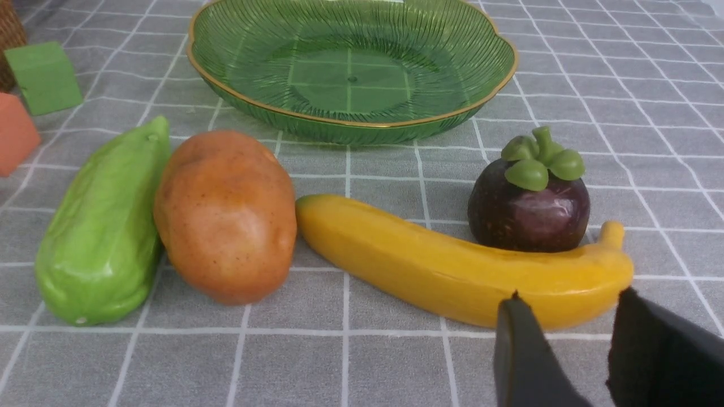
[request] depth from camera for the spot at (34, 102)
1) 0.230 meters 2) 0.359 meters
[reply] 2)
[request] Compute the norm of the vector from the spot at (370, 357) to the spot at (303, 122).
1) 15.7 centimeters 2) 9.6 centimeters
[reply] 1)
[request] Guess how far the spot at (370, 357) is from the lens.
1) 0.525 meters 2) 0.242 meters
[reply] 2)
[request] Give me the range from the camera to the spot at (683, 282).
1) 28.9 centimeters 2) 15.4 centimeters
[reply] 1)
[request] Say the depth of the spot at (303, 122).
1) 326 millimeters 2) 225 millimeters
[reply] 1)
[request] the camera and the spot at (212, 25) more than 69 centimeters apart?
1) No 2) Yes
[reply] 1)
